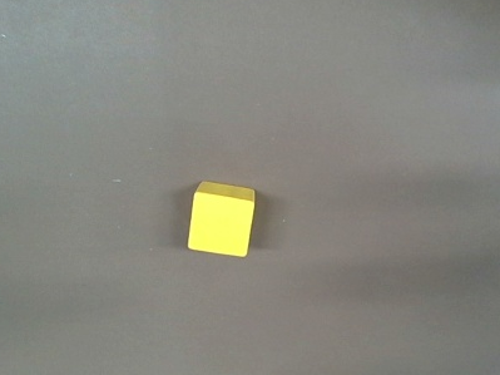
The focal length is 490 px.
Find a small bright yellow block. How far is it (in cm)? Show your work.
Location: (221, 221)
Edge pixels: (216, 252), (226, 185)
Apparent size = √((226 - 216)² + (252 - 185)²) = 68 px
True size ≈ 5.8 cm
Distance from the camera = focal length · true size / apparent size = 490 · 5.8 / 68 = 41.8 cm
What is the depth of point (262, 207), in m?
0.445
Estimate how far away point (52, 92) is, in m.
0.405
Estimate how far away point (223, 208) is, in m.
0.393
